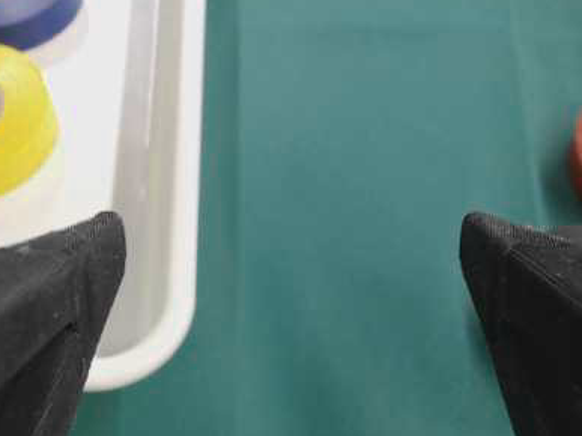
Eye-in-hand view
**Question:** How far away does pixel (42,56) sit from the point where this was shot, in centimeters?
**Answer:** 44.7cm

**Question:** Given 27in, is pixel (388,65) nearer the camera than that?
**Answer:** Yes

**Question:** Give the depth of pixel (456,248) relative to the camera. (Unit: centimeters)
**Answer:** 39.0cm

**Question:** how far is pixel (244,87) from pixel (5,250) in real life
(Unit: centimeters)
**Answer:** 31.0cm

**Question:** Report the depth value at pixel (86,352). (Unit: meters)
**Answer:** 0.147m

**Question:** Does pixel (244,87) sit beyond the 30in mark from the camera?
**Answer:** No

